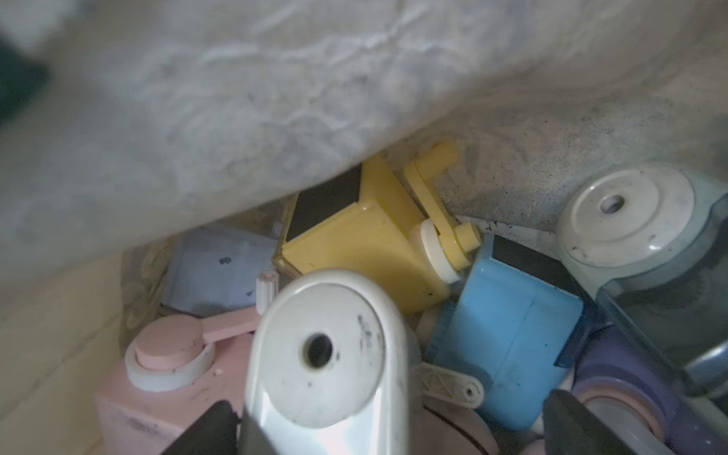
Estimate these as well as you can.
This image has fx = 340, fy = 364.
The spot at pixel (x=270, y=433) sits 0.09 metres from the camera.
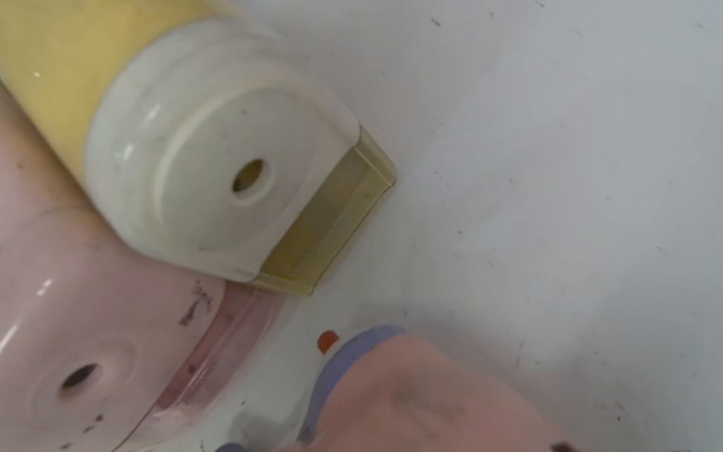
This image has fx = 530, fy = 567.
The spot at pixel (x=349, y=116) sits 0.12 metres from the camera.
